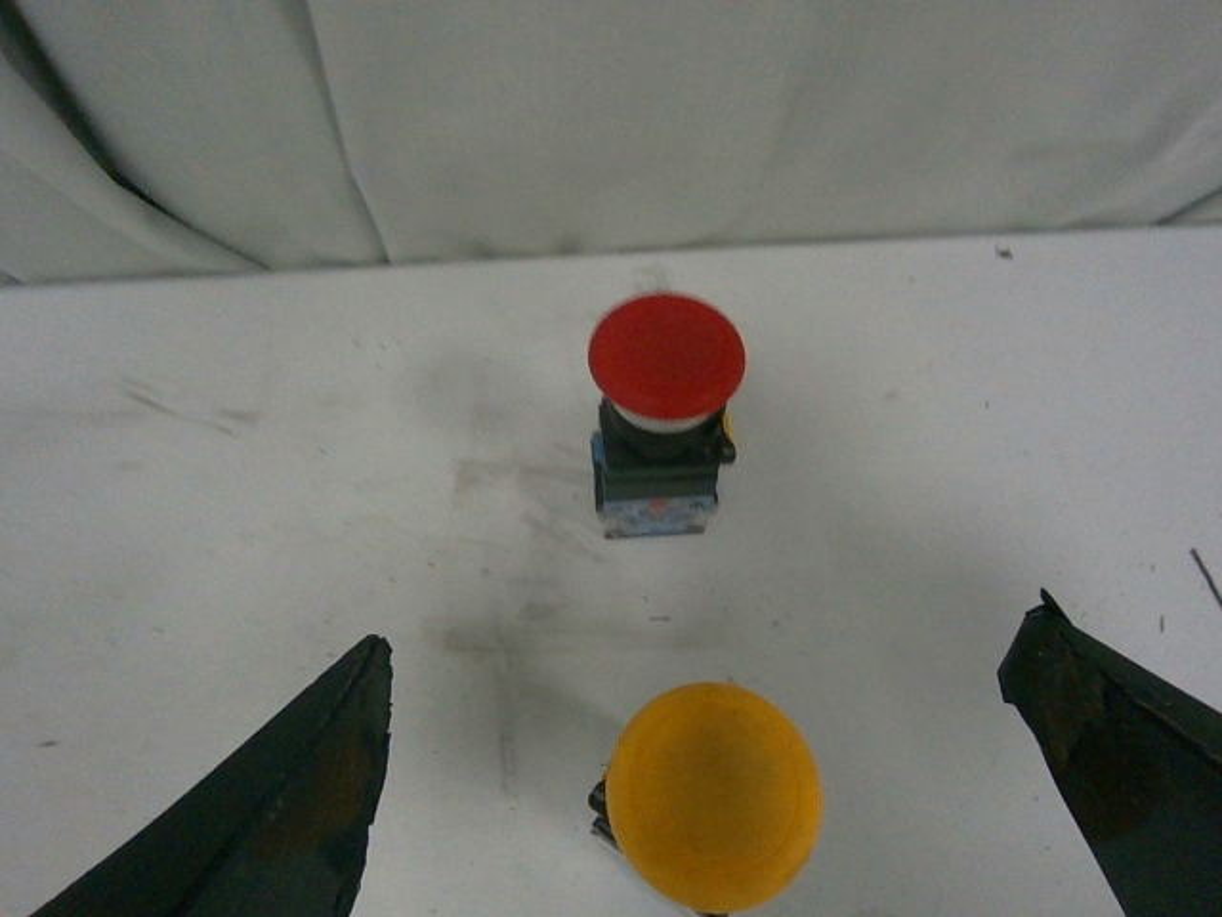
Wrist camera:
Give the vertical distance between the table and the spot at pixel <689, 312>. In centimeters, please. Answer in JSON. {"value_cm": 7.7}
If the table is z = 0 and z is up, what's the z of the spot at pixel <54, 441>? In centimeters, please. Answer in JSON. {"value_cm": 0.0}
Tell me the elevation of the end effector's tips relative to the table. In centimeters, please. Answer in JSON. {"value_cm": 12.2}
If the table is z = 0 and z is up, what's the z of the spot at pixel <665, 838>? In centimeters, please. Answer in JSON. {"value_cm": 7.7}
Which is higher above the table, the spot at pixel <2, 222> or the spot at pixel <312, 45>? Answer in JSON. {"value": "spot at pixel <312, 45>"}
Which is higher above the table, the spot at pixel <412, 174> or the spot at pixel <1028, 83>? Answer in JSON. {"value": "spot at pixel <1028, 83>"}
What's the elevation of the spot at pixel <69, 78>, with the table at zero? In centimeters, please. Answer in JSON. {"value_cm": 9.6}
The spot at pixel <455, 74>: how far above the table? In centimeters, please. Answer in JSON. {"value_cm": 9.3}
